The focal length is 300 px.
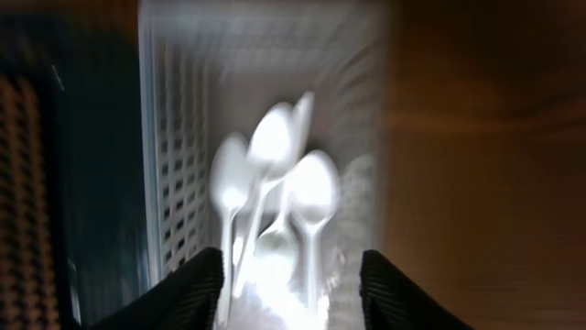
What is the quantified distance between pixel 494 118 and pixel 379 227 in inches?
5.11

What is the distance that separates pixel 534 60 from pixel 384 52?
11.9 cm

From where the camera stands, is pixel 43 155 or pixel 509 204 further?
pixel 509 204

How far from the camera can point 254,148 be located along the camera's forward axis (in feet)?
0.78

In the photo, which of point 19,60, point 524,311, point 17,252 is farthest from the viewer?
point 524,311

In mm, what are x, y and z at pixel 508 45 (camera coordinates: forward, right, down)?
(233, 173, -93)

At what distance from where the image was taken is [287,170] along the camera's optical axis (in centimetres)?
24.2

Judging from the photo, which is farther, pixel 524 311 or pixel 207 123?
pixel 524 311

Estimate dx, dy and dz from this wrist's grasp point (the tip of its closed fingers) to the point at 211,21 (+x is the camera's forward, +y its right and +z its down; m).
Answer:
(0.062, -0.042, -0.110)

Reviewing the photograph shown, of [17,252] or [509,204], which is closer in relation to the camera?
[17,252]

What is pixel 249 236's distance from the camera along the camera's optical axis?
0.26 metres

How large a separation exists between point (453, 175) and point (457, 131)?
0.120 feet

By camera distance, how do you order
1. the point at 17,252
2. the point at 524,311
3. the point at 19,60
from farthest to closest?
the point at 524,311
the point at 19,60
the point at 17,252

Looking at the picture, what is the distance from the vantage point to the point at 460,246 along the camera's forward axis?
0.26 meters

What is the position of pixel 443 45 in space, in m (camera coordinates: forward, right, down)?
(0.234, 0.122, -0.094)

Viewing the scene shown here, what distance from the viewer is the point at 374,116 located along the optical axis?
0.800 ft

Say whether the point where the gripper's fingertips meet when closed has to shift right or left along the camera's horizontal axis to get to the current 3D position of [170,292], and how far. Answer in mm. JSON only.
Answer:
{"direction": "left", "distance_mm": 26}

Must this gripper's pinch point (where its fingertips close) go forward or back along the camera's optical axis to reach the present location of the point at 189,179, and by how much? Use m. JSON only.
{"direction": "forward", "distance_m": 0.115}

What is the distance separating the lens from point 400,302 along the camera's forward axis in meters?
0.07

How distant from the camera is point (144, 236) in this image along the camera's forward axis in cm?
25.8

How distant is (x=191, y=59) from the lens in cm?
20.2

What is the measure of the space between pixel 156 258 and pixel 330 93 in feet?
0.56

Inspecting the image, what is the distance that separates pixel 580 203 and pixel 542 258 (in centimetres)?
5.6

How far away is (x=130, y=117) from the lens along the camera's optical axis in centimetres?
24.4

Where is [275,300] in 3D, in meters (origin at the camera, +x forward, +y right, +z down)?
(0.267, -0.014, 0.123)

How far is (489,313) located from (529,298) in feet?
0.12

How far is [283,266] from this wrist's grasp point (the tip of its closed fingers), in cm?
16.7
